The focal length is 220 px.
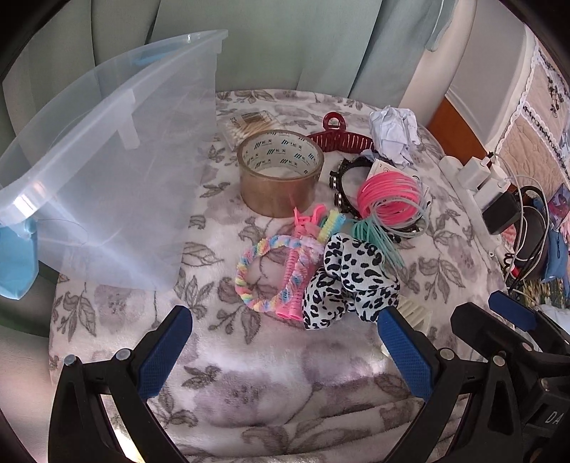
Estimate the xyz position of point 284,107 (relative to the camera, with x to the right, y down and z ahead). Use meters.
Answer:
(0.000, -0.249, 0.342)

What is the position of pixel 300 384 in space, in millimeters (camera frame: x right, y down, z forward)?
(13, 114, 148)

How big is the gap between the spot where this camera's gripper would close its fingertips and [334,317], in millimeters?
47

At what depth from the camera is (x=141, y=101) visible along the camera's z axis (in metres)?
0.06

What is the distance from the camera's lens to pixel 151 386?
0.06m

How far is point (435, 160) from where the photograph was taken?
324mm

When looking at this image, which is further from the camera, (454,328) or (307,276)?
(307,276)

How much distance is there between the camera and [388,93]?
350 millimetres

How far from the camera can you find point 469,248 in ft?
0.75

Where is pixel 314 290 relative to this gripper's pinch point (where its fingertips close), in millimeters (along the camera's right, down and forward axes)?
(21, -3, 16)

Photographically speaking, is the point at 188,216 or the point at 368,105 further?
the point at 368,105

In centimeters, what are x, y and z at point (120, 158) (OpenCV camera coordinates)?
(-7.3, -3.8, 7.1)

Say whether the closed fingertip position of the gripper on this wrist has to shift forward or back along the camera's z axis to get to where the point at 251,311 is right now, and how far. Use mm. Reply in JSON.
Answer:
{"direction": "forward", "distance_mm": 46}

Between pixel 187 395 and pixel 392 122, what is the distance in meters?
0.34

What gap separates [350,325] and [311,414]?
0.282 ft

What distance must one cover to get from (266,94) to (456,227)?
410mm

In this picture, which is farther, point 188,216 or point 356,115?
point 356,115

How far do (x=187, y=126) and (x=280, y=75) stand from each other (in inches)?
11.28

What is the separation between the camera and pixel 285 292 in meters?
0.16

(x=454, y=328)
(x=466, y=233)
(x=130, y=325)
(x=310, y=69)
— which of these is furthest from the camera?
(x=310, y=69)

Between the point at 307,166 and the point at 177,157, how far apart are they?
0.471 feet

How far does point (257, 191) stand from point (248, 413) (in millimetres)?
195

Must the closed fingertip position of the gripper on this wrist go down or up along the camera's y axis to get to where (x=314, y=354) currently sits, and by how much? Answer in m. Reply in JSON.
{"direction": "down", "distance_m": 0.056}

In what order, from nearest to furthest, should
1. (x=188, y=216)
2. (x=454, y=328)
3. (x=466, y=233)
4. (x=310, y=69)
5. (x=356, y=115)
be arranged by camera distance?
(x=454, y=328)
(x=188, y=216)
(x=466, y=233)
(x=310, y=69)
(x=356, y=115)

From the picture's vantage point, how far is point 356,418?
0.12 metres

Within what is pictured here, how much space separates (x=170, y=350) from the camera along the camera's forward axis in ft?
0.25

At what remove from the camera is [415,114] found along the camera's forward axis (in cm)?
39.3
